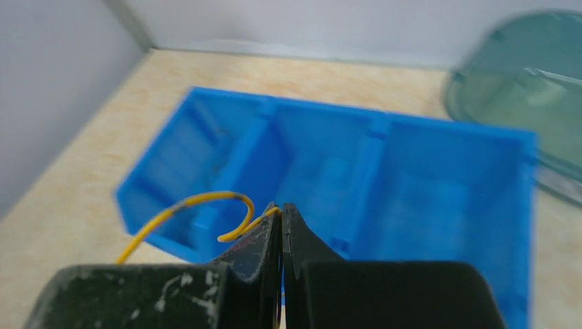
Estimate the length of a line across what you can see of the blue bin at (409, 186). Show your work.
Actual span ~ 45.4 cm
Edges: (129, 175), (531, 231)
Apparent span = sqrt((531 - 129)**2 + (231 - 175)**2) = 406 px
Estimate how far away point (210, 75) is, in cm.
67.5
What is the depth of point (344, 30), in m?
0.567
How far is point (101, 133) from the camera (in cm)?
65.7
